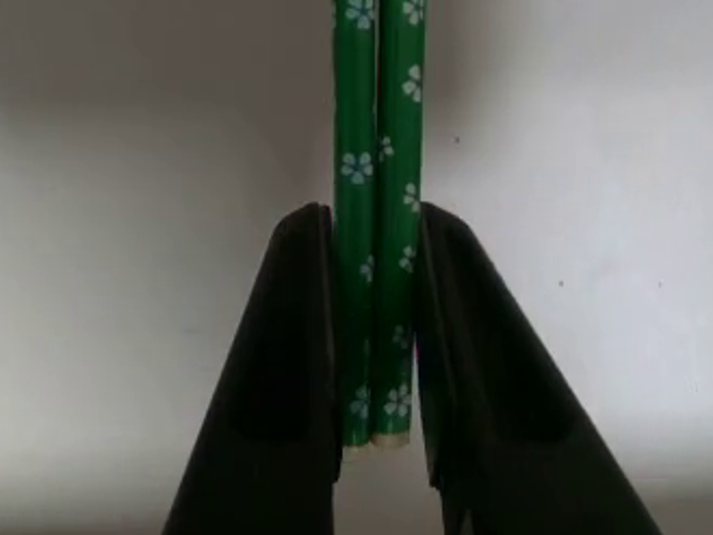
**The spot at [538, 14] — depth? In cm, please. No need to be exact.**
About 16 centimeters from the camera.

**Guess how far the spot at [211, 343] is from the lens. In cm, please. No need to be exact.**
I'd say 18 centimeters.

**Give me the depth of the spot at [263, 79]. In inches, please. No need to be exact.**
Estimated at 6 inches.

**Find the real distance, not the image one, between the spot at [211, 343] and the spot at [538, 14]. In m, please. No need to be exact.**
Approximately 0.11 meters.

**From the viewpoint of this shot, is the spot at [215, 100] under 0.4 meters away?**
Yes

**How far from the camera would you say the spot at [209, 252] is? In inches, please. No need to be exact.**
I'd say 7 inches.

